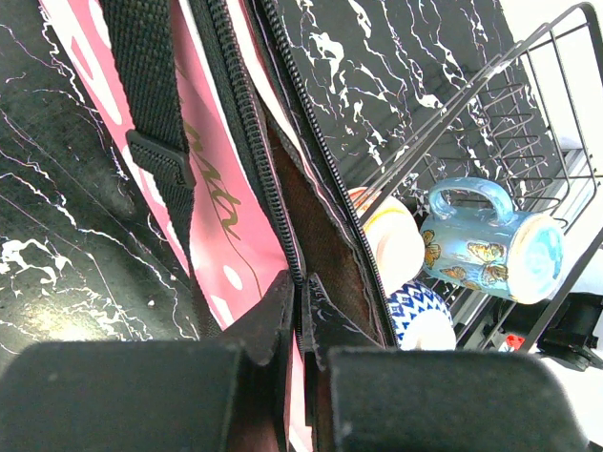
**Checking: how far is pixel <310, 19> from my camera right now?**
Approx. 34.9 cm.

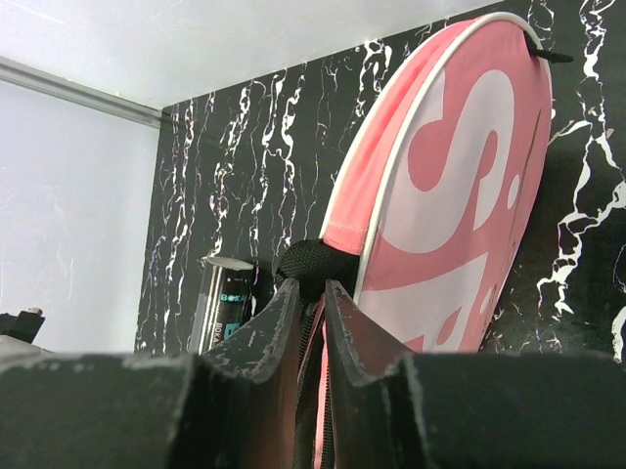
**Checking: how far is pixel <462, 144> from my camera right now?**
Approx. 17.1 cm.

